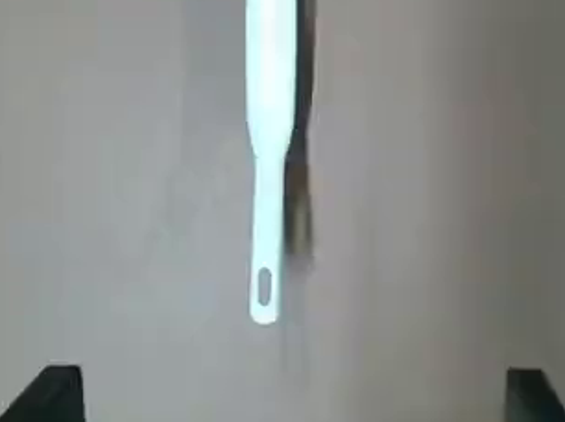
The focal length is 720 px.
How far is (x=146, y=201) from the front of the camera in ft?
2.086

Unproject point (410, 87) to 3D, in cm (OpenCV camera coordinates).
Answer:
(10.8, -10.4, 59.0)

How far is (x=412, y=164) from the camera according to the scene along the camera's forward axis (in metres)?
0.604

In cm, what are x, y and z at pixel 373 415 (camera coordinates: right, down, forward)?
(8.3, 18.3, 65.5)

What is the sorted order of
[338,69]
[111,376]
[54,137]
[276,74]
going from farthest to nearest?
1. [111,376]
2. [54,137]
3. [338,69]
4. [276,74]

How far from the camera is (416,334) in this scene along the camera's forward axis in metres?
0.635

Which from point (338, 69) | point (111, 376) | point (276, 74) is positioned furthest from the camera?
point (111, 376)

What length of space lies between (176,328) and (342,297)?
0.495 ft

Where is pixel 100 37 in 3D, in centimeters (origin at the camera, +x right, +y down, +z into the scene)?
(-15.4, -14.8, 60.9)

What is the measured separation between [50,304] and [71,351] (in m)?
0.046

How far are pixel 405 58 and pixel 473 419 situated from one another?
327mm

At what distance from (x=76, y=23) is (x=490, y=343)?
45.2 centimetres

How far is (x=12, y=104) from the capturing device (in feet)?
2.067

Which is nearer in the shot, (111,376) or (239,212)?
(239,212)

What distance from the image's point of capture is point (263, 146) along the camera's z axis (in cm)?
56.7

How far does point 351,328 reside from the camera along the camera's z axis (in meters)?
0.640

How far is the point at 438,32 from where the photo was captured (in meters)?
0.578

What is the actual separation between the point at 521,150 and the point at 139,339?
1.231 feet

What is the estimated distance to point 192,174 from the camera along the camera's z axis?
2.055 feet

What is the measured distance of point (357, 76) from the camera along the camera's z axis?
0.593m

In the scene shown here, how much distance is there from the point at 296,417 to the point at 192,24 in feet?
1.178

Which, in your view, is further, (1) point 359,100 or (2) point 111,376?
(2) point 111,376
